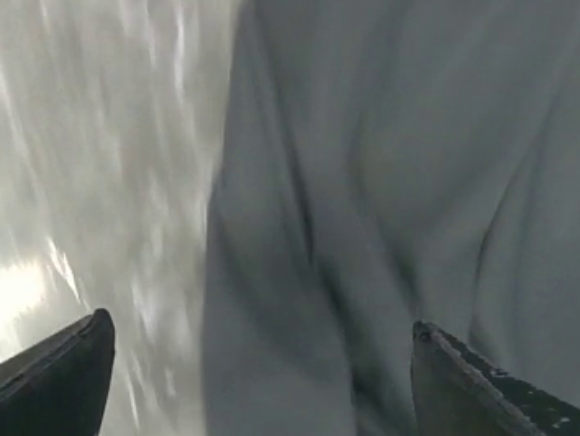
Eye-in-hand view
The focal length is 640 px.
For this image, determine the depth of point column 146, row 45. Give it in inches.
11.9in

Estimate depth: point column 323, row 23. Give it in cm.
32.4cm

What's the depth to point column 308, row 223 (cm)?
30.2cm

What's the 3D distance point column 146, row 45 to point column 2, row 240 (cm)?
11.0cm

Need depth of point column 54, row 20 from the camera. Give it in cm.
29.3cm

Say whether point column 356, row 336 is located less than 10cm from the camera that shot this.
no

